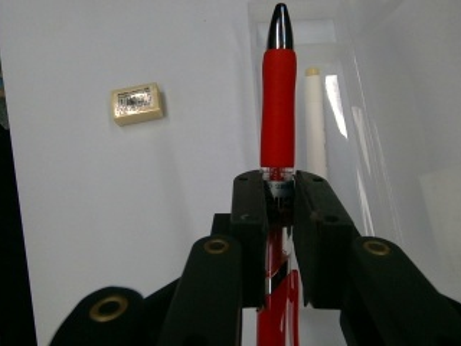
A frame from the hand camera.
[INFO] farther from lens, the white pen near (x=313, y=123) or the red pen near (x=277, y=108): the white pen
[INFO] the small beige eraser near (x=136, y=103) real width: 3.5 centimetres
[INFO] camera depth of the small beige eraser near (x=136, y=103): 21.3 centimetres
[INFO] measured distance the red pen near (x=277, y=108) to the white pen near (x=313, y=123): 13.5 centimetres
